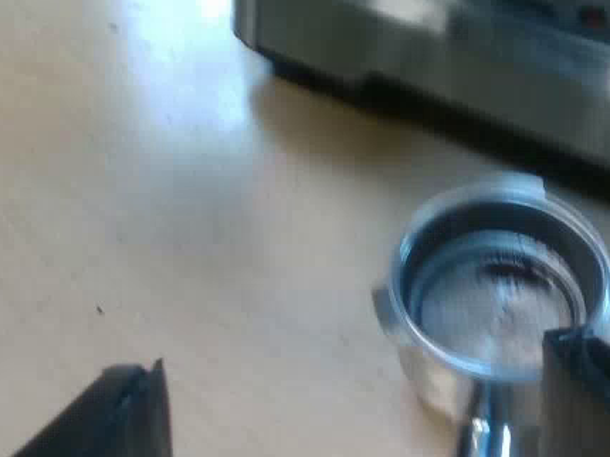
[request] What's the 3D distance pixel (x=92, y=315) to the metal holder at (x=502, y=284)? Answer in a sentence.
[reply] Between pixel (x=92, y=315) and the metal holder at (x=502, y=284), the distance is 6.0 inches.
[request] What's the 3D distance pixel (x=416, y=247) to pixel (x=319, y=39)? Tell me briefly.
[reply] Between pixel (x=416, y=247) and pixel (x=319, y=39), the distance is 6.3 inches.
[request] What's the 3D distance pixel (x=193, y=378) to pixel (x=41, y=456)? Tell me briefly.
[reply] Between pixel (x=193, y=378) and pixel (x=41, y=456), the distance is 8.2 inches.
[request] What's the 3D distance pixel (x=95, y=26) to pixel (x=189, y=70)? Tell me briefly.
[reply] Between pixel (x=95, y=26) and pixel (x=189, y=70), the distance is 2.8 inches.
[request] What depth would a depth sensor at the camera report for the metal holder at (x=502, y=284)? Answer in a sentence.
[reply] As far as I can tell, the metal holder at (x=502, y=284) is 9.7 inches from the camera.
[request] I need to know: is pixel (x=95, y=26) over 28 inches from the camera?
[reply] no
